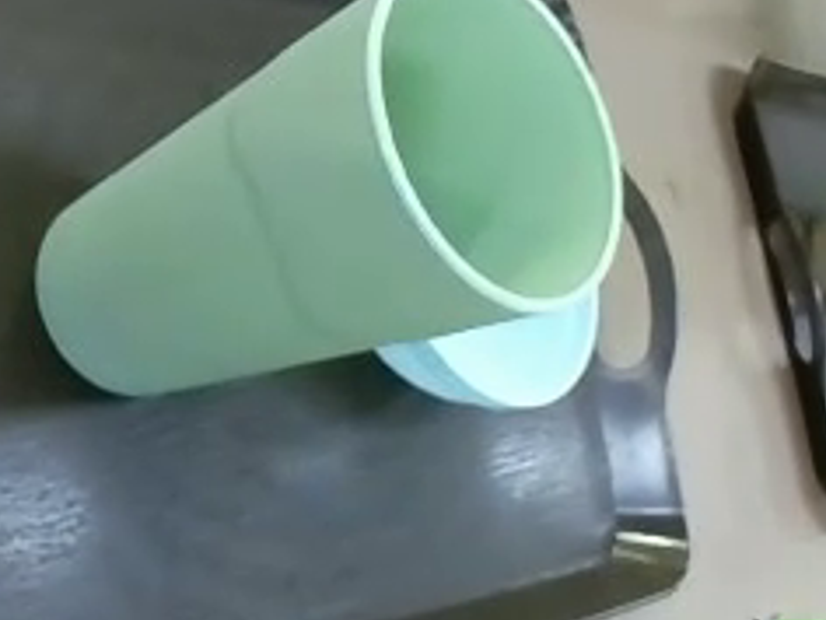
quick one: in the image, would the light blue bowl @ (512,366) go down or up to get to the pale green tumbler?

Up.

Is the pale green tumbler narrow enough for the robot's fingers, which open to 0.04 metres? Yes or no?

No.

